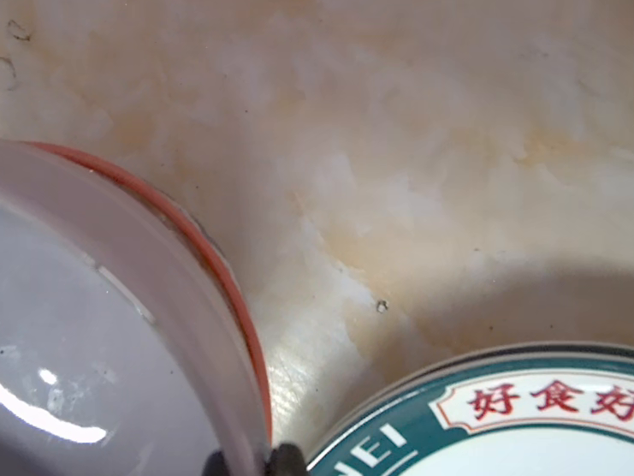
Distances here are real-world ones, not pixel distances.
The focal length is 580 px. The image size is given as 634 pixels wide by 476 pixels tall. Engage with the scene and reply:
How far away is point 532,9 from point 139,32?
116 millimetres

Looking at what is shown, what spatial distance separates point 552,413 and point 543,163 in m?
0.06

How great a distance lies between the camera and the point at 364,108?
0.561 feet

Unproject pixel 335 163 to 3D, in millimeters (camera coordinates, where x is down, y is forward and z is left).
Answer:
(-22, 176, -5)

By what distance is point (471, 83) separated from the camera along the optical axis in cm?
16.7

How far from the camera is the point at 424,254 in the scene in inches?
7.08

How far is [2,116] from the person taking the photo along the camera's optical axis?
18.2 cm

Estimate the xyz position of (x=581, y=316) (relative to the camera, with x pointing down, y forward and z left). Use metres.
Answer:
(0.019, 0.180, -0.075)

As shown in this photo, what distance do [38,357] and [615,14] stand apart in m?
0.17

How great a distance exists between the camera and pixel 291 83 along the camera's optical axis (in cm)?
17.1

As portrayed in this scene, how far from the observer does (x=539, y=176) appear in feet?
0.56

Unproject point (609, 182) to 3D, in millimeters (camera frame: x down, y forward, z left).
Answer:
(-16, 171, -81)

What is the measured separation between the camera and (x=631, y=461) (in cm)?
17.8

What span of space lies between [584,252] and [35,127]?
0.17 metres

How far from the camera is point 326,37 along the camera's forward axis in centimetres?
16.7

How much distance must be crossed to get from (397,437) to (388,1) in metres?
0.12

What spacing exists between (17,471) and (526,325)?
0.467 ft

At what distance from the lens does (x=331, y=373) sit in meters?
0.19
